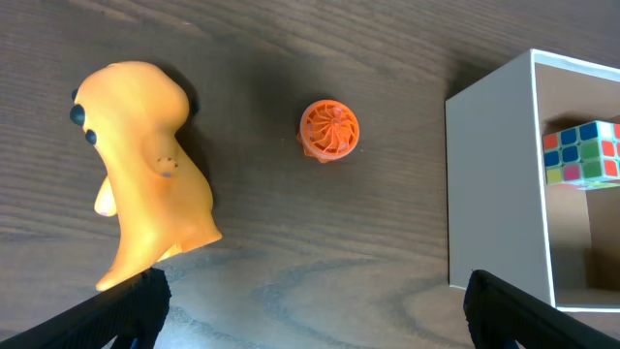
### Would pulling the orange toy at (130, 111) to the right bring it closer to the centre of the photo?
Yes

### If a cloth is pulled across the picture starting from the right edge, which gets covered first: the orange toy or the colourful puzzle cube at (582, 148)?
The colourful puzzle cube

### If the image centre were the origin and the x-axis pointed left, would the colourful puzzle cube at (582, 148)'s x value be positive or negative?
Negative

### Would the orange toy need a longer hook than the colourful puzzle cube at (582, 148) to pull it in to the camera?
No

